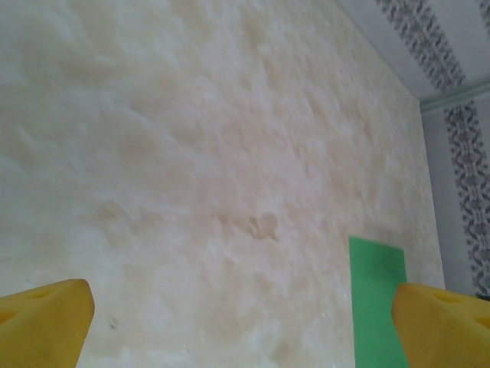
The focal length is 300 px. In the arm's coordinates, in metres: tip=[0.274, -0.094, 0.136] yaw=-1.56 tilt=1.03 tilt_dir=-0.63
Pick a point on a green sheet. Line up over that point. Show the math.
Green sheet: pixel (378, 272)
Spot straight below the gripper: (94, 288)
Error right in the image ≈ 0.396 m
Error up in the image ≈ 0.018 m
Image right, in the arm's axes = (cos(yaw), sin(yaw)) = (cos(-1.56), sin(-1.56)) = (0.011, -1.000)
Image up, in the arm's axes = (-sin(yaw), cos(yaw)) = (1.000, 0.011)
Move = error right * image right + error up * image up = 0.396 * (0.011, -1.000) + 0.018 * (1.000, 0.011) = (0.022, -0.396) m
Goal = tip + move = (0.274, -0.094) + (0.022, -0.396) = (0.296, -0.490) m
Distance to move = sqrt(0.022^2 + (-0.396)^2) = 0.397 m
Lined up before moving (within 0.02 m)? 0.397 >= 0.02, so no
